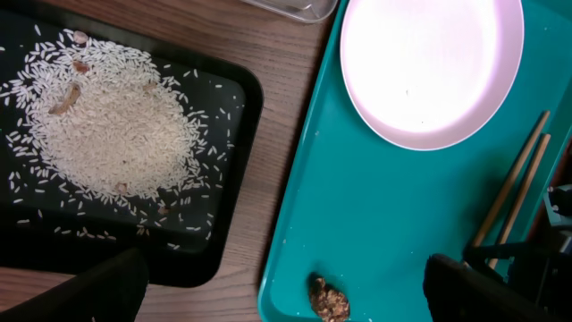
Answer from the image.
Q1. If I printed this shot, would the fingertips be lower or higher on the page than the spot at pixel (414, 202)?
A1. lower

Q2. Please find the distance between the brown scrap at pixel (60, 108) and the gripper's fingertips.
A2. 231 mm

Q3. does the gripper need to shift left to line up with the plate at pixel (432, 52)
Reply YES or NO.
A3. NO

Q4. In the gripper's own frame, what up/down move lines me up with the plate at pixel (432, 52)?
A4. up: 44 mm

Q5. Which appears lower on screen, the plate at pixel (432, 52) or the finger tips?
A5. the finger tips

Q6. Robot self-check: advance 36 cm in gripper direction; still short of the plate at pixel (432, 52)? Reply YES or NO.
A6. NO

